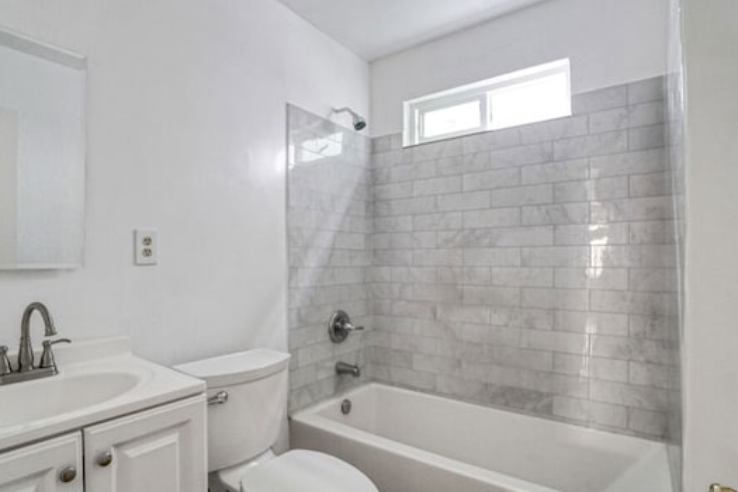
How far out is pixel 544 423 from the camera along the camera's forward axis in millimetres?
2106

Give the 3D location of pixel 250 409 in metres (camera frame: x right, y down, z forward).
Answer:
(-0.46, 0.63, 1.51)

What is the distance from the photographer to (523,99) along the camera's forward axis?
2.36 meters

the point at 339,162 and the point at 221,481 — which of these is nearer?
the point at 221,481

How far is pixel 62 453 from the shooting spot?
83 cm

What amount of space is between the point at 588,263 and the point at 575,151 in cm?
56

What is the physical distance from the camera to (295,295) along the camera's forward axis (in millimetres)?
2139

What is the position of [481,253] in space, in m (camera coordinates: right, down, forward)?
(0.63, 0.05, 2.33)

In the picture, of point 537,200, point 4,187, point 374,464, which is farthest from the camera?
point 537,200

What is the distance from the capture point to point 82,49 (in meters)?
1.33

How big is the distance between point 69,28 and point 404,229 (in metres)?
1.89

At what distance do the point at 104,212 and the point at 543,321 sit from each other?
206 centimetres

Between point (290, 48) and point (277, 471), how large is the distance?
79.1 inches

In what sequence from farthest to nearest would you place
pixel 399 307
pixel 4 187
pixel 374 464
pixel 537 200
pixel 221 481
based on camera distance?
pixel 399 307, pixel 537 200, pixel 374 464, pixel 221 481, pixel 4 187

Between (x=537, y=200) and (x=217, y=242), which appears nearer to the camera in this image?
(x=217, y=242)

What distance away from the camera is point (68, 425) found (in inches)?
33.3

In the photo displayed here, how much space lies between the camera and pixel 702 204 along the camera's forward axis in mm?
671

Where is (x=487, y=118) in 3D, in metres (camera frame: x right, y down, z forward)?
(0.69, -0.75, 2.46)

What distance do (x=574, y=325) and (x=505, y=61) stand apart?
4.77 feet

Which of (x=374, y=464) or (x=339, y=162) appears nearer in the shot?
(x=374, y=464)

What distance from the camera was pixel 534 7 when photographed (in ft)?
7.25

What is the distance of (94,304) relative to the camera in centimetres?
133

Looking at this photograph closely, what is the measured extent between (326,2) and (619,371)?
2318mm
